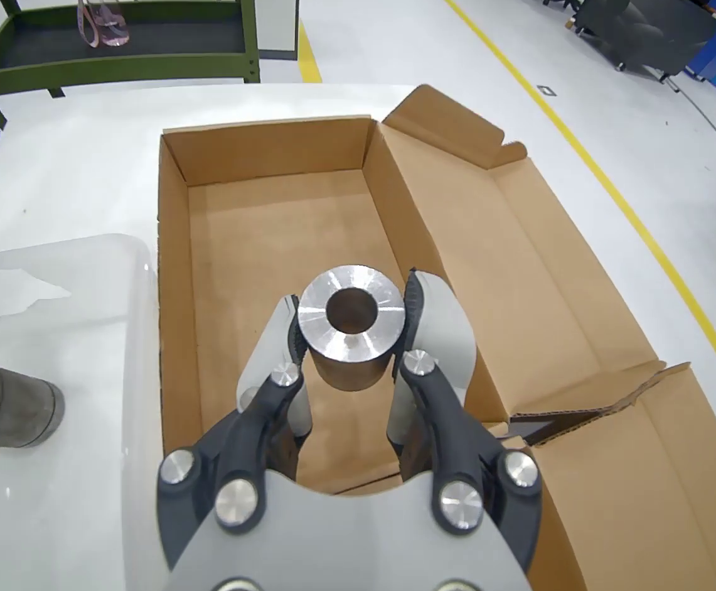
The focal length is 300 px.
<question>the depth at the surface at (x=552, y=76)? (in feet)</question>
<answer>From the viewpoint of this photo, the surface at (x=552, y=76) is 6.6ft away.</answer>
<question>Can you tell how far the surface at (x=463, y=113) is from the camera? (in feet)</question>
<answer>In camera coordinates, the surface at (x=463, y=113) has a depth of 1.1ft.</answer>
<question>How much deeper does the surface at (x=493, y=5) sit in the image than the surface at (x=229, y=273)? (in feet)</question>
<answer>Relative to the surface at (x=229, y=273), the surface at (x=493, y=5) is further back by 7.3ft.</answer>
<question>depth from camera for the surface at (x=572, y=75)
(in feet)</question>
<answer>Along the camera's viewing axis, the surface at (x=572, y=75) is 6.9ft out.</answer>
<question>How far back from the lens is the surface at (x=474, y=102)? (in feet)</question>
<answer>The z-distance from the camera to the surface at (x=474, y=102) is 5.3ft.</answer>
